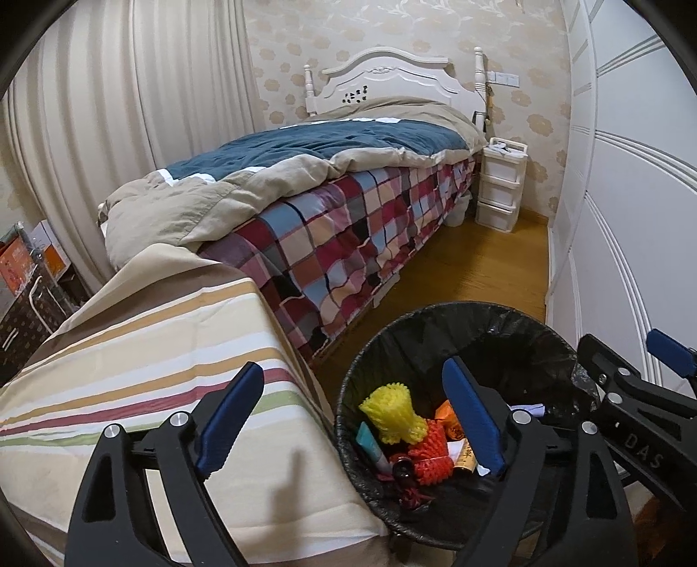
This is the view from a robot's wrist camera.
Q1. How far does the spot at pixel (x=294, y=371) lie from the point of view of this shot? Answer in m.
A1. 0.201m.

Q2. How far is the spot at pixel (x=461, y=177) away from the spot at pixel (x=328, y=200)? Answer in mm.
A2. The distance is about 1036mm.

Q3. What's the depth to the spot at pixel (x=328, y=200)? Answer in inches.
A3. 20.9in.

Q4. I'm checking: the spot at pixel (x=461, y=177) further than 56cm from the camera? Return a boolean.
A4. True

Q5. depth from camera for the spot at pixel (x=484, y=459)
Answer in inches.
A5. Roughly 2.6in.

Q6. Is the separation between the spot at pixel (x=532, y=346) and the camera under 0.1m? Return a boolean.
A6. False

